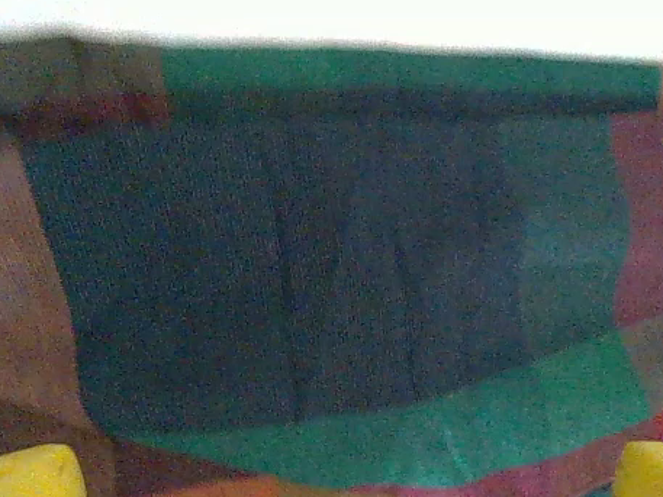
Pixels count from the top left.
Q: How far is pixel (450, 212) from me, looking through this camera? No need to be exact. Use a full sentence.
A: The depth at pixel (450, 212) is 0.19 metres.
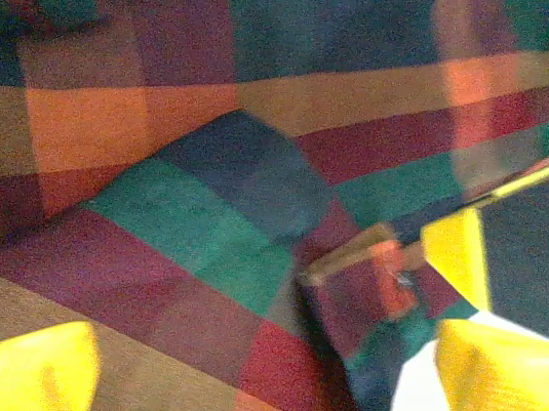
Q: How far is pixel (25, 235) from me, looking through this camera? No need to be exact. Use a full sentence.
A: The depth at pixel (25, 235) is 0.15 metres.
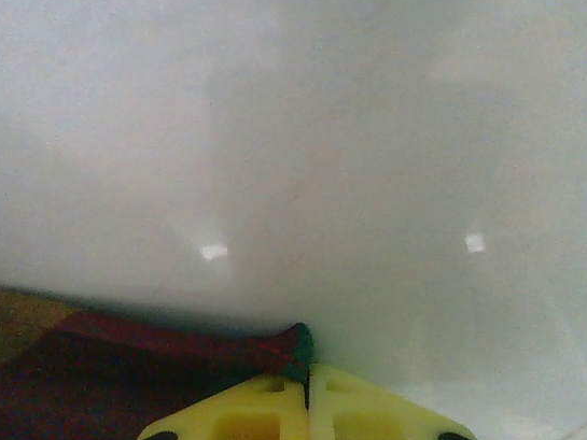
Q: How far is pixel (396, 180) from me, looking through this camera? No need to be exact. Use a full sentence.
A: The depth at pixel (396, 180) is 0.07 metres.
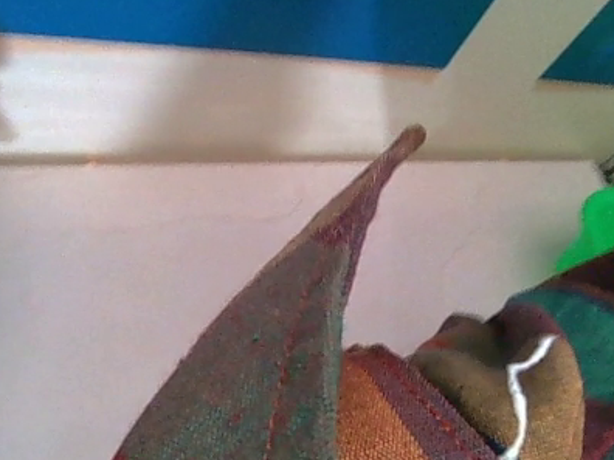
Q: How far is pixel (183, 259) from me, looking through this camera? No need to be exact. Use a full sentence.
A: The depth at pixel (183, 259) is 0.53 metres.
